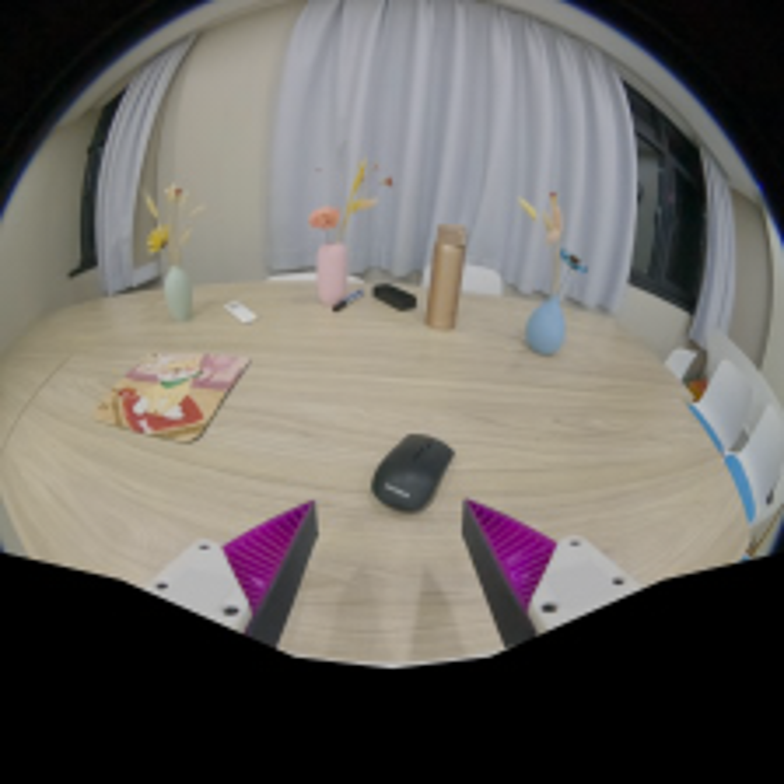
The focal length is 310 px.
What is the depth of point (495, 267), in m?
1.215
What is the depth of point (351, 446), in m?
0.341
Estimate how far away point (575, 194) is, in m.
0.919
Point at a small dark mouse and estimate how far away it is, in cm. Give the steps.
Location: (407, 481)
Edge pixels: (387, 459), (434, 483)
Apparent size = √((434 − 387)² + (483 − 459)²) = 53 px
Actual size ≈ 5.0 cm
Depth = focal length × actual size ÷ apparent size = 310 × 5.0 ÷ 53 = 29.2 cm
